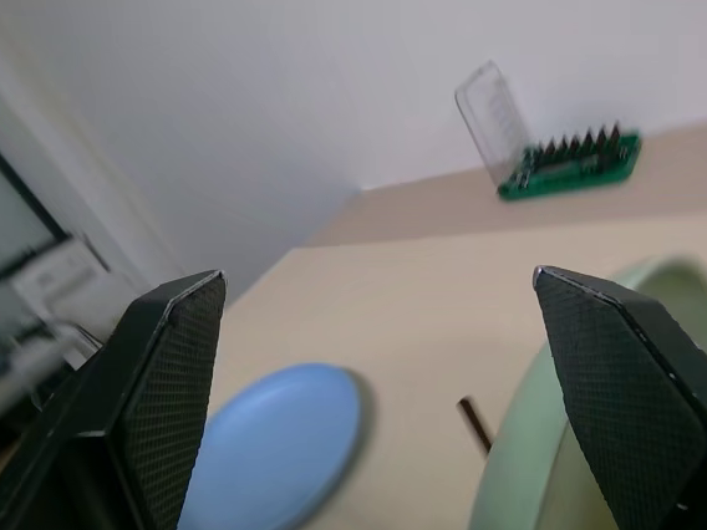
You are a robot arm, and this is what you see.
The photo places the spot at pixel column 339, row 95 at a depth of 33 inches.
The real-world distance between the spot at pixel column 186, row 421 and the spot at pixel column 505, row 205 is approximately 24 inches.
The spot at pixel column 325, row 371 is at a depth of 19 inches.
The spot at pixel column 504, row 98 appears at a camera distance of 27 inches.
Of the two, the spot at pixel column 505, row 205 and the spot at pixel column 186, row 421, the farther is the spot at pixel column 505, row 205.
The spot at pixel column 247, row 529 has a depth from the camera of 15 inches.
